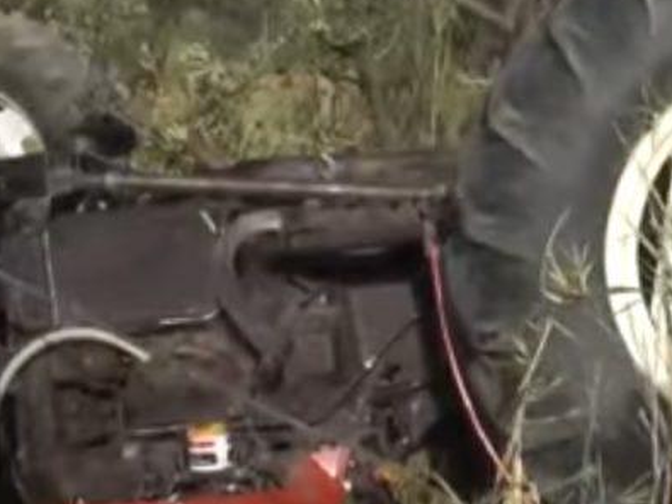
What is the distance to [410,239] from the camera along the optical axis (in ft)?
16.5

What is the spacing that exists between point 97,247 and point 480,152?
687 mm

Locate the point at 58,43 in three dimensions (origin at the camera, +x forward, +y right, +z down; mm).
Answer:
(6262, -568, -427)

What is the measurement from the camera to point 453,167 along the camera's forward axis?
16.8 ft

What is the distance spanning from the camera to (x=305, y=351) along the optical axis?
16.3 ft

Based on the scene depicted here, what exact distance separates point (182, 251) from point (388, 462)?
50 centimetres

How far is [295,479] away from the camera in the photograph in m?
4.81

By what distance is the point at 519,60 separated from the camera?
477 centimetres

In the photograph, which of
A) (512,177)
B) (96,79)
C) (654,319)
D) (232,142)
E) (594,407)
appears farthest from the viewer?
(232,142)

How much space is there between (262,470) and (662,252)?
233 centimetres

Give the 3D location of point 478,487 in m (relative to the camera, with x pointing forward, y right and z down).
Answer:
(4.93, 0.23, 0.38)

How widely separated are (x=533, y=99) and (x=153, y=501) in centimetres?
88

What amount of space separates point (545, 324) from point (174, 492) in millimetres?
898

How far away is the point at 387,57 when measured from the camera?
7676 millimetres

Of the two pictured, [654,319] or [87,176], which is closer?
[654,319]

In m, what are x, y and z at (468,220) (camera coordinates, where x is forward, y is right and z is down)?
(4.75, 0.21, -0.05)

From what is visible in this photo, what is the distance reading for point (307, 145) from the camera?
24.5 ft

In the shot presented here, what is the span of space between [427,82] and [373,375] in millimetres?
2358

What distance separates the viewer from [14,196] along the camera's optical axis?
5.11 m

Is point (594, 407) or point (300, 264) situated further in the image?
point (300, 264)

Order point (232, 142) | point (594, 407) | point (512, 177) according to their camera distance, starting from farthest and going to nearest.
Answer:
1. point (232, 142)
2. point (512, 177)
3. point (594, 407)

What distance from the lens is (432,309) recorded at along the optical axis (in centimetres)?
499

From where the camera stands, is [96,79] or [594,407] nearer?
[594,407]
